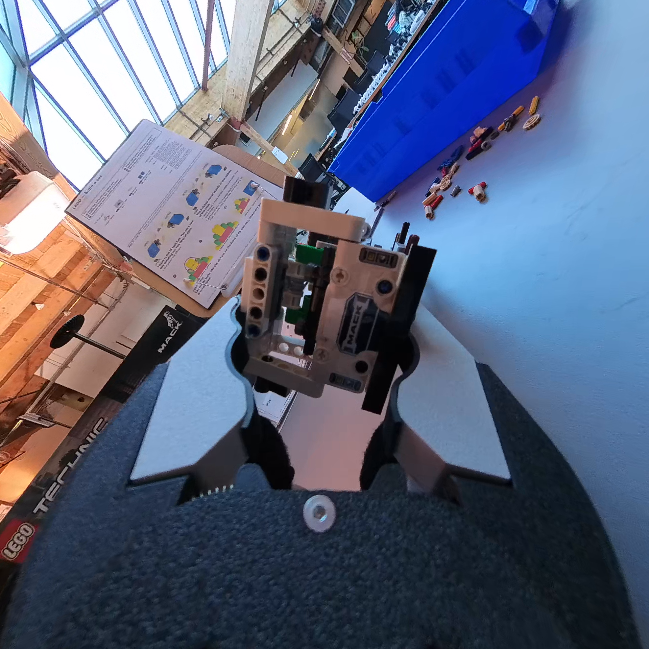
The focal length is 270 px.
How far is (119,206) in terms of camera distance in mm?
592

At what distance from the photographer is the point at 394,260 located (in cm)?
9.0

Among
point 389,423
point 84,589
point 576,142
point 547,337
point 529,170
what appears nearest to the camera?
point 84,589

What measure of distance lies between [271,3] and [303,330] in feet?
21.506

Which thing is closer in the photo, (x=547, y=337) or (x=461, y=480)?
(x=461, y=480)

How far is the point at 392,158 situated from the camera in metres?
0.413

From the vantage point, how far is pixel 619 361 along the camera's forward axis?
10.6cm

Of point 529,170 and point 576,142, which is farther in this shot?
point 529,170

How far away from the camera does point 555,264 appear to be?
14.9 centimetres

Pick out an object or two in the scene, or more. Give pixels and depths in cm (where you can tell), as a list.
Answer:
- open instruction sheet [168, 210]: 57.1 cm
- partly built lego model [316, 291]: 10.8 cm
- blue bin [439, 105]: 33.0 cm
- lego box [70, 456]
- white table [544, 316]: 13.9 cm

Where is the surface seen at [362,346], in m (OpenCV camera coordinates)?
(0.014, 0.008, 0.102)

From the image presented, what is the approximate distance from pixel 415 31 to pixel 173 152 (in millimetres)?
3560

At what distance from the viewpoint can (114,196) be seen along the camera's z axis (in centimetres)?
60.0

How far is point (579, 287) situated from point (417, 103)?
1.066 feet

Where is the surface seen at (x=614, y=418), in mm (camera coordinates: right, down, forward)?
(105, 34, 98)

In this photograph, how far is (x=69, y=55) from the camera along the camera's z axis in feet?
14.393

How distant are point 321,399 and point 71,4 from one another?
23.798 feet

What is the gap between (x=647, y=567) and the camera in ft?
0.252
